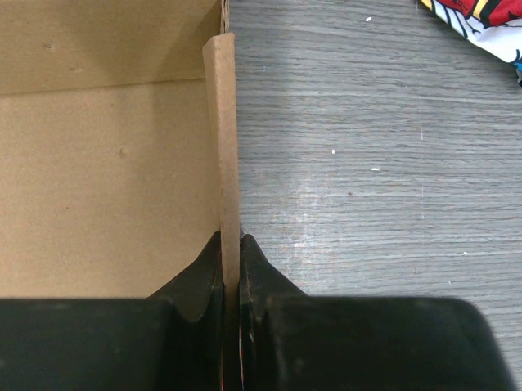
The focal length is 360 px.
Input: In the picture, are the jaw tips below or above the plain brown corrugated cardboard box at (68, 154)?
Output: below
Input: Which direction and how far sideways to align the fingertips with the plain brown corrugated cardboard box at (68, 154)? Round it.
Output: 6 centimeters to the left
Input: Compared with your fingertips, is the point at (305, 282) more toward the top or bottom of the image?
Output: bottom
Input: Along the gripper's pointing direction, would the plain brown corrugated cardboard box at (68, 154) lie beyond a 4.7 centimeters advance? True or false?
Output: false
